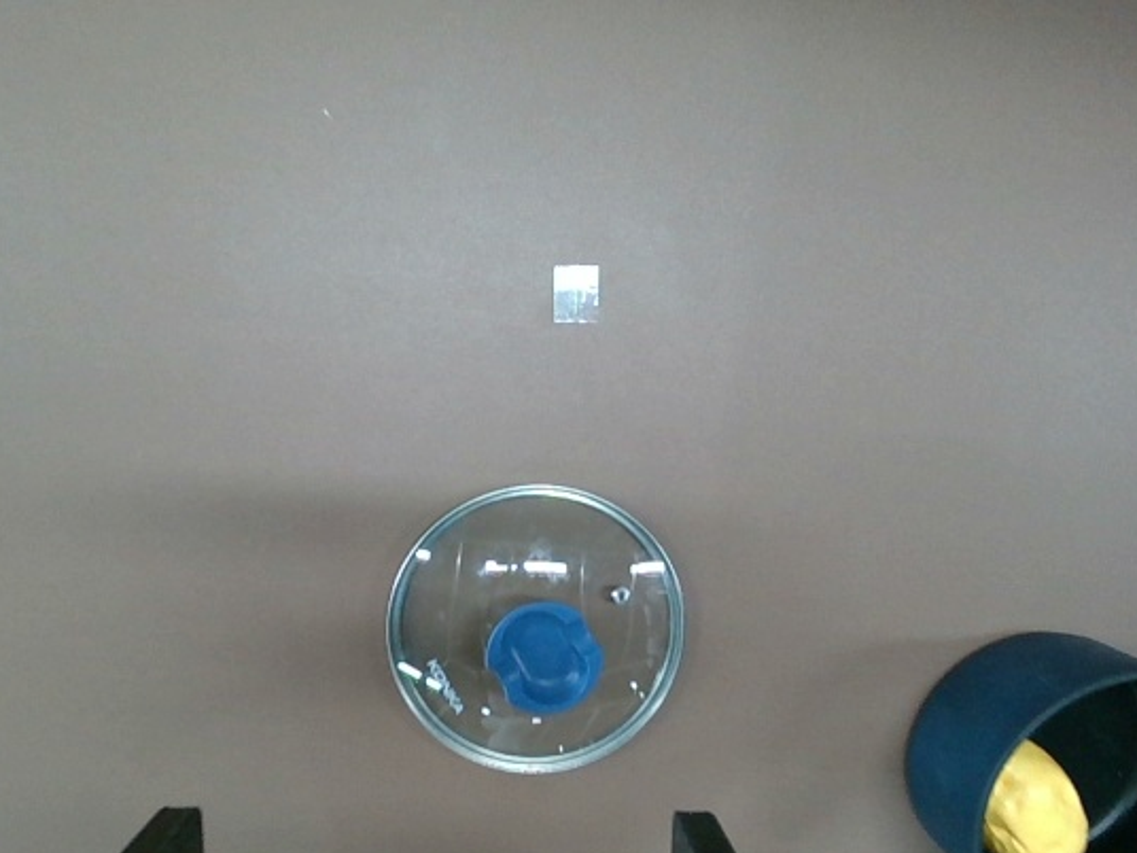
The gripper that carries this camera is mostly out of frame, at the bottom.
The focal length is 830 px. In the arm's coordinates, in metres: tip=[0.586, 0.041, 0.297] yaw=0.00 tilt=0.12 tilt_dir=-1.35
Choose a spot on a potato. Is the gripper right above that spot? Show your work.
Potato: at (1034, 809)
Where the gripper would land: (459, 520)
Offset right in the image: about 0.318 m
Offset up in the image: about -0.162 m
Image right, in the arm's axes = (cos(yaw), sin(yaw)) = (cos(0.00), sin(0.00)) = (1.000, 0.000)
Image up, in the arm's axes = (-sin(yaw), cos(yaw)) = (0.000, 1.000)
Move = offset right * image right + offset up * image up = 0.318 * (1.000, 0.000) + (-0.162) * (0.000, 1.000) = (0.318, -0.162) m
New position = tip + move = (0.586, 0.041) + (0.318, -0.162) = (0.904, -0.121) m
Length of the move = sqrt(0.318^2 + (-0.162)^2) = 0.357 m
Lined up (within 0.02 m)? 0.357 >= 0.02, so no
